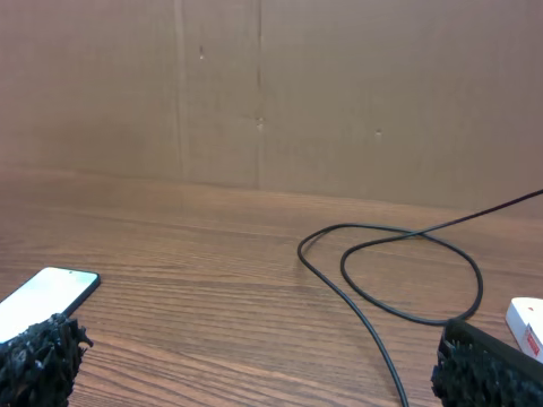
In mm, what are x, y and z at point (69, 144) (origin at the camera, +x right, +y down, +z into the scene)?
(-399, -118, 712)

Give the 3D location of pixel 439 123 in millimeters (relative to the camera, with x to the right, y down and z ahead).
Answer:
(249, -119, 548)

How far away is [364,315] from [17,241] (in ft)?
1.498

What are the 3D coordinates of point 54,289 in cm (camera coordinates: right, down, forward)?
(-23.0, 9.2, 38.2)

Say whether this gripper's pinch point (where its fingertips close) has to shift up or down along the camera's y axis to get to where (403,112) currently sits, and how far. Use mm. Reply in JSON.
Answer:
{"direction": "up", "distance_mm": 171}

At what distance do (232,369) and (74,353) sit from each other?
9.39 inches

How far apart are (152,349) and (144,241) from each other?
19.5cm

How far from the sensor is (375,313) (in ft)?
1.212

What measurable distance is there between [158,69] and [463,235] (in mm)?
540

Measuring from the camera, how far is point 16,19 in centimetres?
63.9

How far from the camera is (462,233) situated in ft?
1.694

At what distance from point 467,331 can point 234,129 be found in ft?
1.877

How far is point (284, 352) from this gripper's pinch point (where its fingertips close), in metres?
0.249

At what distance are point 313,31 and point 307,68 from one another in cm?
5.3

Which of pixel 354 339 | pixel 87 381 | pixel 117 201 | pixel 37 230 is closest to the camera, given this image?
pixel 87 381

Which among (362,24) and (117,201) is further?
(117,201)

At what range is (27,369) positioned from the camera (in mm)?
73

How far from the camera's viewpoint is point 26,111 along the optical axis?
708 mm

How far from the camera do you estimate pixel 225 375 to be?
11.81 inches

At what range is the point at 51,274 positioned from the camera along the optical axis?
16.00 inches

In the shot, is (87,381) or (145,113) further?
(145,113)

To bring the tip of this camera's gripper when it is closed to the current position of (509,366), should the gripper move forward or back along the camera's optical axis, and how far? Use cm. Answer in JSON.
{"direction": "back", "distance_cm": 2.4}

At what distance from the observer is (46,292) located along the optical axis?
1.241ft

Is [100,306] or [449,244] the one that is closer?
[100,306]

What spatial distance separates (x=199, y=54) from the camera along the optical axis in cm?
59.1

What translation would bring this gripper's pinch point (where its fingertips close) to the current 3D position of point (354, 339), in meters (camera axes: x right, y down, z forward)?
(0.079, 0.090, 0.243)

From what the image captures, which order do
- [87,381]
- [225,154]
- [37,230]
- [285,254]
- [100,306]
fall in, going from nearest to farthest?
1. [87,381]
2. [100,306]
3. [285,254]
4. [37,230]
5. [225,154]
